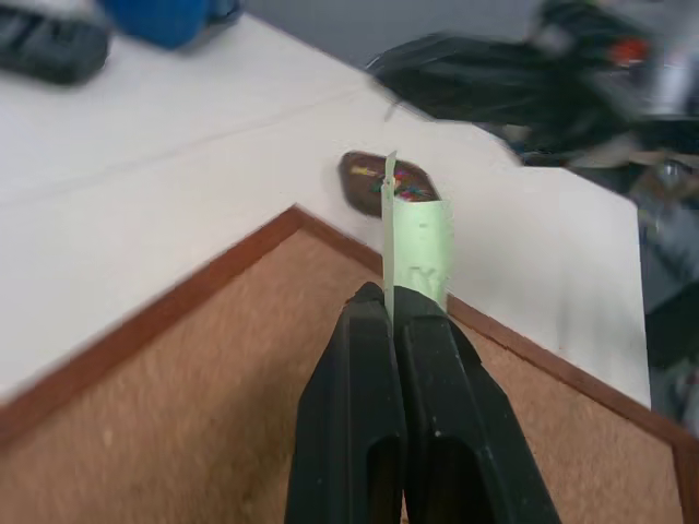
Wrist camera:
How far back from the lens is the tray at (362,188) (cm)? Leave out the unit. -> 36.1
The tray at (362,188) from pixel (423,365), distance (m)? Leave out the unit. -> 0.307
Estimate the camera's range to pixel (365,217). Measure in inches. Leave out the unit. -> 13.8
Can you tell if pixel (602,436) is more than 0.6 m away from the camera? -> No.
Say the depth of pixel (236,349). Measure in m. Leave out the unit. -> 0.205
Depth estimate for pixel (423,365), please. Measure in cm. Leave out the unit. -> 6.5
